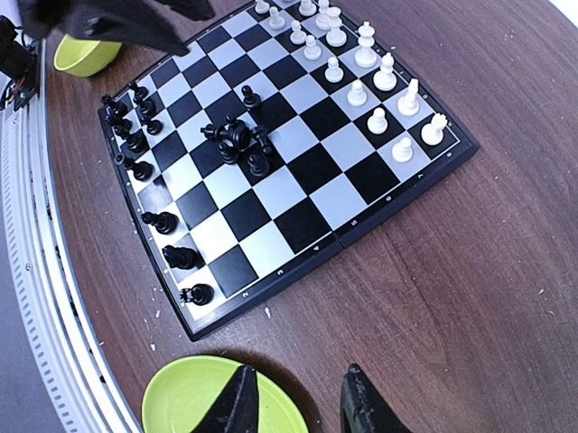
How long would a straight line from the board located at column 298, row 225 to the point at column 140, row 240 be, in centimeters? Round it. Roughly 15 cm.
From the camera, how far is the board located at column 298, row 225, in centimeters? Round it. Roughly 23 cm.
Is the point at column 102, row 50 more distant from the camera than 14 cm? Yes.
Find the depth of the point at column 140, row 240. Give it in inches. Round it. Roughly 10 in.
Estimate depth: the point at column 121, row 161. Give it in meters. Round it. Roughly 0.24 m.
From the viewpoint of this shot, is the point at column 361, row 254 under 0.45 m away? Yes.
